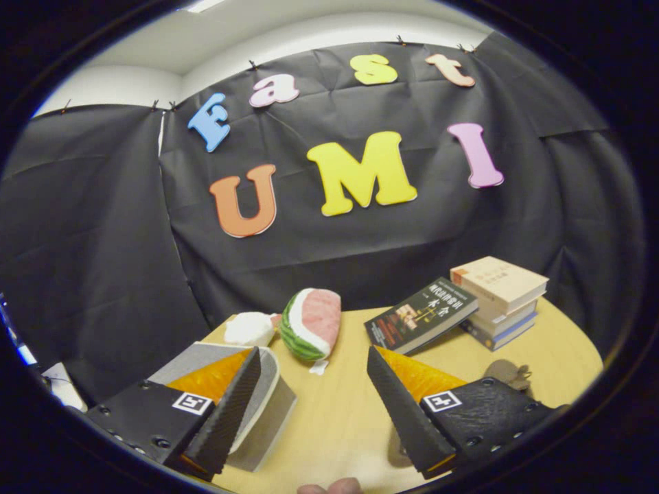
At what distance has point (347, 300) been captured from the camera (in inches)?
33.27

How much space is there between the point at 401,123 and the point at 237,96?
0.788 m

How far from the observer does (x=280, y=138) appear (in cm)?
78.6

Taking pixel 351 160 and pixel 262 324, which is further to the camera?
pixel 351 160

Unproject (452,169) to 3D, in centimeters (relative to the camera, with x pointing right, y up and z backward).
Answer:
(45.7, 32.8, -68.1)

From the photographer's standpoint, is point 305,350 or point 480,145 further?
point 480,145

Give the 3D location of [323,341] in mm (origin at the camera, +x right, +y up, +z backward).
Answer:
(-11, -243, -457)

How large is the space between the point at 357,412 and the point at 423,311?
31.2 cm

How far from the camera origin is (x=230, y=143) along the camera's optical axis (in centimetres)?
82.2

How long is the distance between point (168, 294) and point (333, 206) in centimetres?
91.1

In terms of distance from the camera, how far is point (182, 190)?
0.883 m

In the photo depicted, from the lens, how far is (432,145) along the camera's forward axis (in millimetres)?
680

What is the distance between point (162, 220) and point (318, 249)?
0.816m

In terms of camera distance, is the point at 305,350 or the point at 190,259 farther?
the point at 190,259

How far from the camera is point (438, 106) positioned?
2.055ft

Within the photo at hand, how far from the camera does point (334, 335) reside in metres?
0.504

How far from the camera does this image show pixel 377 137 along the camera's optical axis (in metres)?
0.714
